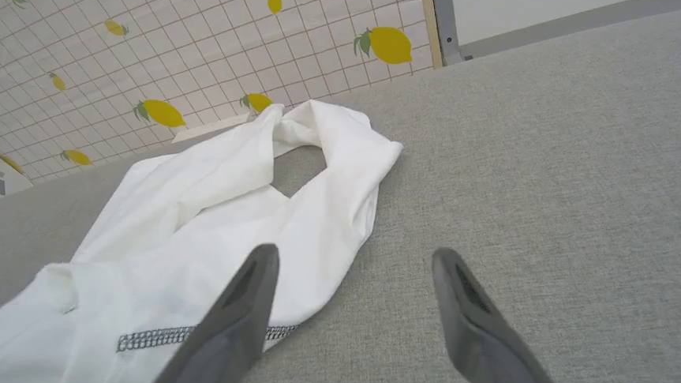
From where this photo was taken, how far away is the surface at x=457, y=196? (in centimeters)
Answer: around 26.4cm
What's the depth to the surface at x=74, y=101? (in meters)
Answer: around 1.001m
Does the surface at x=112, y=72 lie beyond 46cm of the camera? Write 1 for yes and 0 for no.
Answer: 1
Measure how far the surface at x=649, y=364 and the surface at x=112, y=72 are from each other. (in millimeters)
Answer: around 1097mm
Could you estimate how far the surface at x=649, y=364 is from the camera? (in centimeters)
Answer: around 16.2cm
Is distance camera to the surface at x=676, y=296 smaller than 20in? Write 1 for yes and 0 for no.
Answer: 1
